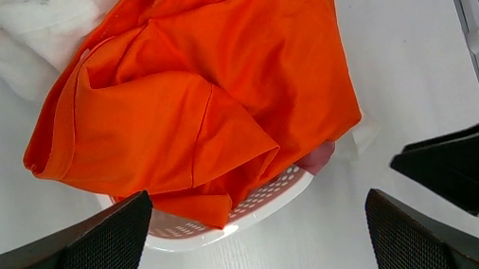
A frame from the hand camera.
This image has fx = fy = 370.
- How far would the fingers have to move in a straight line to touch the white garment at (40, 17)? Answer in centimeters. Reply in plain English.
- My estimate: 21.0cm.
- distance camera the shirt at (210, 84)
Answer in centimeters. Reply in plain English.
- Looks like 34.4cm.
- quick check: the shirt at (210, 84) left or right of the tool tip
Reply in plain English.
- Looks like left.
